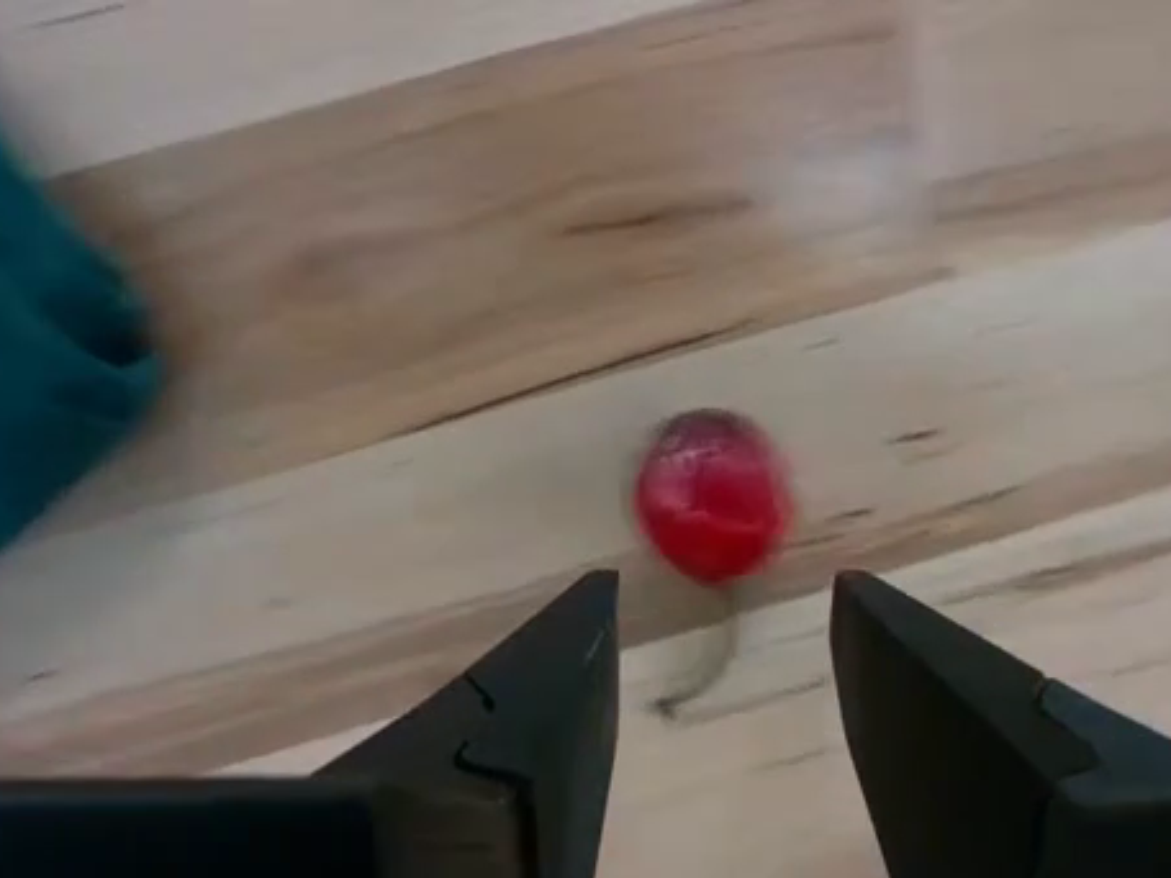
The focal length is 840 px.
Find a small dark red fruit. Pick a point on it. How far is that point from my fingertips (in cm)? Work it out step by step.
Where the fingertips would meet: at (742, 615), depth ≈ 11.0 cm
Small dark red fruit: at (715, 491), depth ≈ 11.3 cm
Forward = object depth − fingertip depth = 11.3 − 11.0 = 0.3 cm
Right of the fingertips ≈ -0.3 cm
Down from the fingertips ≈ -1.6 cm
Distance = √(forward² + right² + down²) = √(0.3² + (-0.3)² + (-1.6)²) = 1.7 cm
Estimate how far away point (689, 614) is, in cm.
13.6
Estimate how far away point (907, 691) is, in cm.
8.1
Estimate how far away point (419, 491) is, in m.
0.123
